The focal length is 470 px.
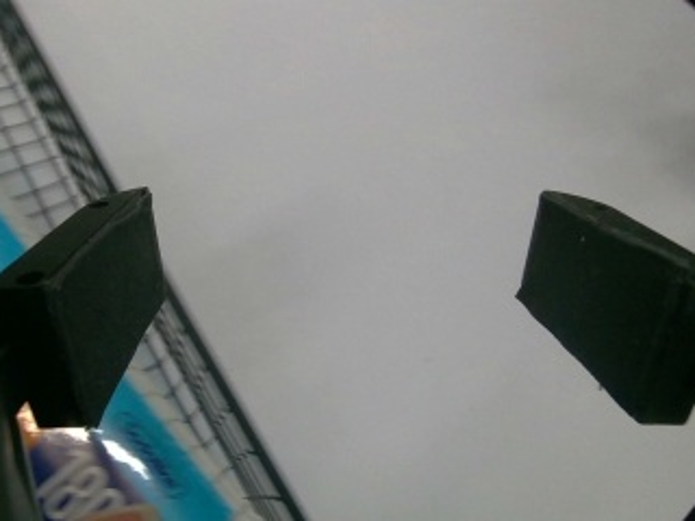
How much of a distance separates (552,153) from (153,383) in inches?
12.00

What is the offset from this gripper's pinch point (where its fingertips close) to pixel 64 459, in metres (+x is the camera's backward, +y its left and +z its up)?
(-0.007, 0.070, -0.055)

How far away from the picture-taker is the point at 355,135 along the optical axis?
29.3 centimetres

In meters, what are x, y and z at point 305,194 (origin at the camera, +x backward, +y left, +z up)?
(-0.261, 0.024, 0.037)

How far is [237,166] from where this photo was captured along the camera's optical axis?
255 millimetres

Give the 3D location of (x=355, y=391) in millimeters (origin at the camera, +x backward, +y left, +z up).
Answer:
(-218, -3, -61)

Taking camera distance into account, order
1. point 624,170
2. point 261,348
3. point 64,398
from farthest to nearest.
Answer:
point 624,170 > point 261,348 > point 64,398

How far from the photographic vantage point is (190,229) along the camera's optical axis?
228 millimetres

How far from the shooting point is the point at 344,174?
276 mm

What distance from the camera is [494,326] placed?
26.2 centimetres

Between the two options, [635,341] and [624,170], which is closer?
[635,341]

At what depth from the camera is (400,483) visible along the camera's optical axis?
206mm

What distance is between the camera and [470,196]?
0.301 metres

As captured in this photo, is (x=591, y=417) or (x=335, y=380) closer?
(x=335, y=380)

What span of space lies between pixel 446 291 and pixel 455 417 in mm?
67

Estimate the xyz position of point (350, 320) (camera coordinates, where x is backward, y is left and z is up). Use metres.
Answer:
(-0.235, -0.001, -0.030)

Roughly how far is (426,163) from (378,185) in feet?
0.135

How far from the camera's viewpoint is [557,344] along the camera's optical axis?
270 millimetres

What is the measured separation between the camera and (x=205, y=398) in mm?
195

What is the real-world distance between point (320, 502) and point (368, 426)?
38 millimetres

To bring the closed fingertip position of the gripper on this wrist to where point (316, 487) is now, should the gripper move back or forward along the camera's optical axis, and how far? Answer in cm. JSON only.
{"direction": "forward", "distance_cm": 8.7}

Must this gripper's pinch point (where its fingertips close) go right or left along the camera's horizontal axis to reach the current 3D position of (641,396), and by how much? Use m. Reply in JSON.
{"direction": "right", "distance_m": 0.049}

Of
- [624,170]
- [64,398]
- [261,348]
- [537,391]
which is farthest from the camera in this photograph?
[624,170]

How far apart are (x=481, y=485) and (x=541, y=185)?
201mm

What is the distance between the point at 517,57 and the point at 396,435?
1.060 feet

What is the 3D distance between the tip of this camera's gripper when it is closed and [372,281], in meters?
0.143

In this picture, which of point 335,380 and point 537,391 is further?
point 537,391
